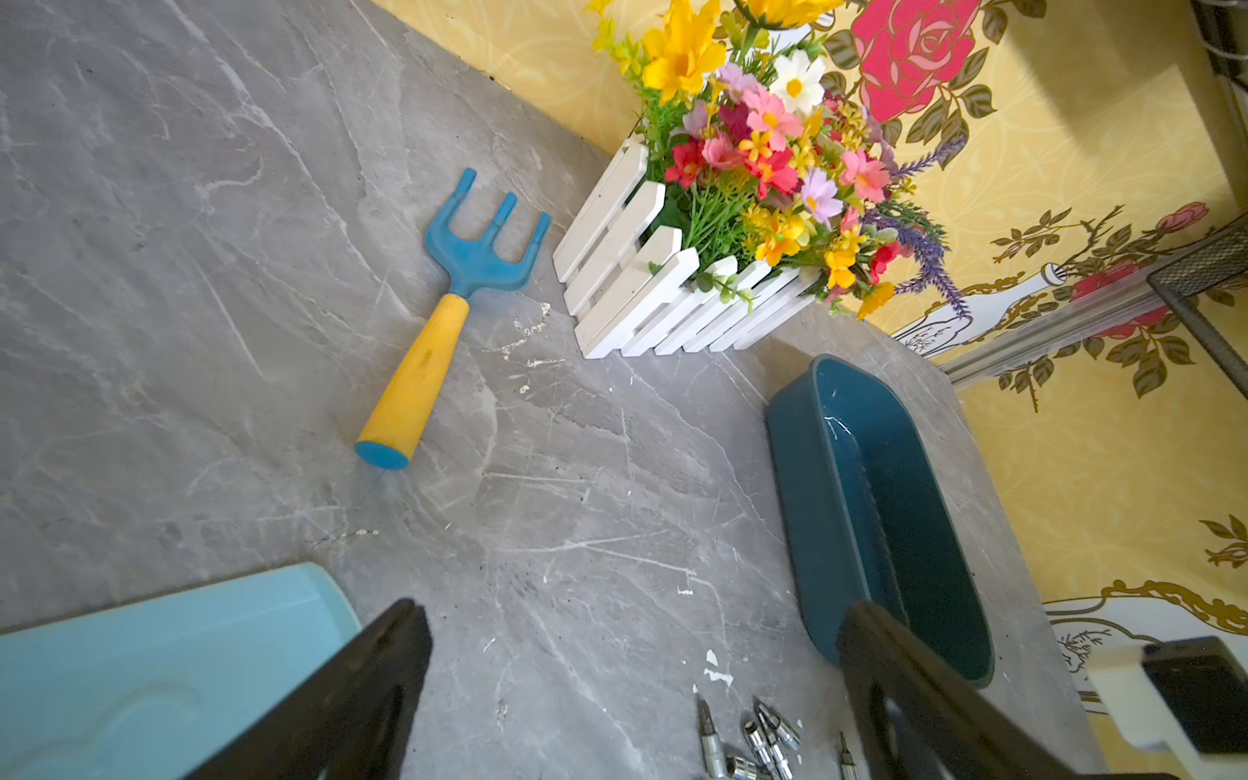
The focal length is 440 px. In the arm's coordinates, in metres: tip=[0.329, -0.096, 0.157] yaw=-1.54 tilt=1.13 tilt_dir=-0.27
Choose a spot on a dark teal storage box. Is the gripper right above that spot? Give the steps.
Dark teal storage box: pixel (873, 540)
Going straight down, the gripper lands at: (449, 654)
Gap right in the picture ≈ 0.379 m
Gap up in the picture ≈ 0.097 m
Picture right, in the arm's axes = (cos(yaw), sin(yaw)) = (cos(-1.54), sin(-1.54)) = (0.031, -1.000)
Picture up, in the arm's axes = (-sin(yaw), cos(yaw)) = (1.000, 0.031)
Move = gap right × picture right + gap up × picture up = 0.379 × (0.031, -1.000) + 0.097 × (1.000, 0.031) = (0.109, -0.376) m
Target = tip + move = (0.329, -0.096) + (0.109, -0.376) = (0.438, -0.472) m
Length of the move = √(0.109² + (-0.376)²) = 0.391 m
Lined up (within 0.02 m)? 0.391 ≥ 0.02, so no
